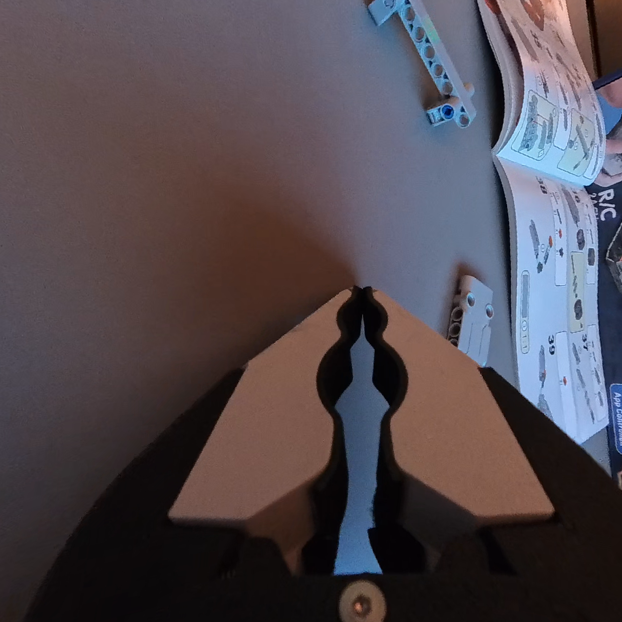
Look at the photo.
Operator: I need to know which of pixel (x=519, y=516) and pixel (x=81, y=249) is farther from the camera.
Robot: Of pixel (x=519, y=516) and pixel (x=81, y=249), the camera is farther from pixel (x=81, y=249).
Operator: How far is pixel (x=268, y=80) from me, looking through this camera?
Robot: The camera is separated from pixel (x=268, y=80) by 14.4 centimetres.
Operator: Are the camera and pixel (x=52, y=495) separated by more than 20 centimetres?
Robot: nope
Operator: Pick the farther one: pixel (x=241, y=339) or pixel (x=454, y=253).
Robot: Between pixel (x=241, y=339) and pixel (x=454, y=253), the more distant from the lens is pixel (x=454, y=253).
Operator: Depth to pixel (x=423, y=200), please.
Robot: In this image, the depth of pixel (x=423, y=200) is roughly 18.2 centimetres.
Operator: What distance is there between pixel (x=454, y=253) and pixel (x=519, y=516)?
Robot: The direct distance between pixel (x=454, y=253) and pixel (x=519, y=516) works out to 15.2 centimetres.
